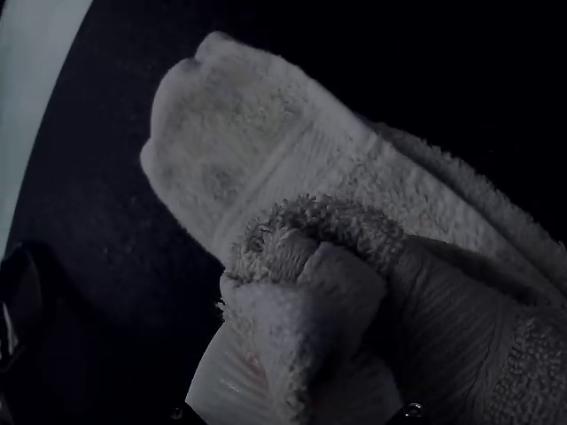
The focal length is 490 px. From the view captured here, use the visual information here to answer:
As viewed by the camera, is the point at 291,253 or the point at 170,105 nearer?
the point at 291,253

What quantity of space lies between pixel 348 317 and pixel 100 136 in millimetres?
271

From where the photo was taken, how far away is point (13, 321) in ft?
1.412

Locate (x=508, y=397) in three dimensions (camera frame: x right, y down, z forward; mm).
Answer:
(55, 45, 105)

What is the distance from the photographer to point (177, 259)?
9.92 inches

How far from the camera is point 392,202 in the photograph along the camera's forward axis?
15.8 cm

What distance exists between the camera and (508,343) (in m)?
0.109

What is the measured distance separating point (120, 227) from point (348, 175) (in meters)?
0.180

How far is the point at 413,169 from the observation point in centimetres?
15.5

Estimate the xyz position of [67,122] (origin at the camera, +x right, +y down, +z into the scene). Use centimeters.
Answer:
(-19.0, -8.5, 37.2)

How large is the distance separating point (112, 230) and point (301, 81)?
0.186m

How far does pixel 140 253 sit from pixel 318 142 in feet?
0.491

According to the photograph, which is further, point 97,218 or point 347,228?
point 97,218

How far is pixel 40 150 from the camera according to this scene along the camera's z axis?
0.412m

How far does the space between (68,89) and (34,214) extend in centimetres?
12.0

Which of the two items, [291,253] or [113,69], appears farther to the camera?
[113,69]

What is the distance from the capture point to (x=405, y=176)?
6.15 inches

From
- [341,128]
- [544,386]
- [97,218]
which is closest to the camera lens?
[544,386]

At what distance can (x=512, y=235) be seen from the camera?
13.9 cm

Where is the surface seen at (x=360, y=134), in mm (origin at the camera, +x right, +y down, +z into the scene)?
(24, -30, 163)

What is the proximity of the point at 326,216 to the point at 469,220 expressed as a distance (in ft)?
0.159

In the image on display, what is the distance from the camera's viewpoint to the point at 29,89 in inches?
20.57

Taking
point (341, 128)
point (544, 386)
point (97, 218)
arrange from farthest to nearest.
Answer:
1. point (97, 218)
2. point (341, 128)
3. point (544, 386)
